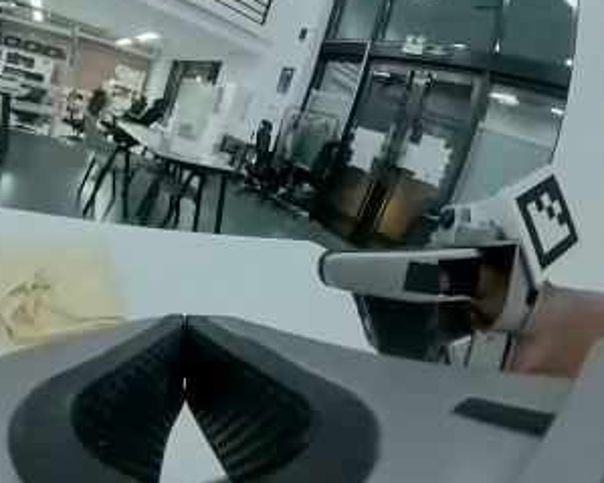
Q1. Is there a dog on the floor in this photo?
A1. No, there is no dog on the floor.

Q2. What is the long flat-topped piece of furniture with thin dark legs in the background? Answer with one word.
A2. Table

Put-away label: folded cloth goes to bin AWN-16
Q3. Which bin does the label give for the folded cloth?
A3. The label says the folded cloth goes to bin AWN-16.

Q4. Ranking pixel [162, 81] and the point seen at [37, 290] by distance from the camera, which comes out farther? Tell me briefly.
A4. My answer is pixel [162, 81].

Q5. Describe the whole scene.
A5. A gripper with dark textured fingers is seen up close over a white surface, with a pale yellow cloth-like item on the left and another hand-held device on the right. Behind it is an indoor room with a long table, chairs and a clothes rack. Tall dark-framed glass doors stand at the back.

